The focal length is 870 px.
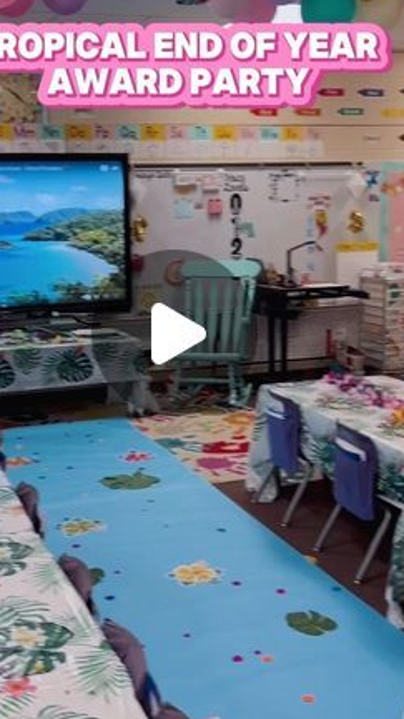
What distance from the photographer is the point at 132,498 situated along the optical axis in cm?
452

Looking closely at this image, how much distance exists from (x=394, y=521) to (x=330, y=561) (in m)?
0.45

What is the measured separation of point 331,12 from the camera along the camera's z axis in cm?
418

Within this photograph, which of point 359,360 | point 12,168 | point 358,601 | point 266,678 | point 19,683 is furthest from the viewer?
point 359,360

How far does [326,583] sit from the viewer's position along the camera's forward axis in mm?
3543

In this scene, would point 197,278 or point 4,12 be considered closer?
point 4,12

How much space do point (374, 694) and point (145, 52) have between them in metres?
3.87

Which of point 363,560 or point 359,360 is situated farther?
point 359,360

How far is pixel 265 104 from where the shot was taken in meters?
5.31

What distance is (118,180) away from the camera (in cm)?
648

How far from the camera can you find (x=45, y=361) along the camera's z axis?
593 cm

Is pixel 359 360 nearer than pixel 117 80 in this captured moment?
No

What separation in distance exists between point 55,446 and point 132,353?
38.9 inches

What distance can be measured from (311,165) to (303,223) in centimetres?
49

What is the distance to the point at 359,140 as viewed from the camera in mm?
7434

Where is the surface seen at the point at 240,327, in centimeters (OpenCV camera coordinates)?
(29, -25, 659)

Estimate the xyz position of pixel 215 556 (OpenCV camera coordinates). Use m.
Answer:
(0.06, 0.85, 3.80)

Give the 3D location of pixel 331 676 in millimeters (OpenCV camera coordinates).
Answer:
(415, 1015, 2842)

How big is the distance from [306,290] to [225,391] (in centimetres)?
104

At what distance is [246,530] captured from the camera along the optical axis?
4109 mm

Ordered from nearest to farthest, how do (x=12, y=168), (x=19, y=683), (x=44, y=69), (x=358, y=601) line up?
(x=19, y=683) → (x=358, y=601) → (x=44, y=69) → (x=12, y=168)

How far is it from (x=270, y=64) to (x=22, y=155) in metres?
2.08

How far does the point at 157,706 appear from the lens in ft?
5.96
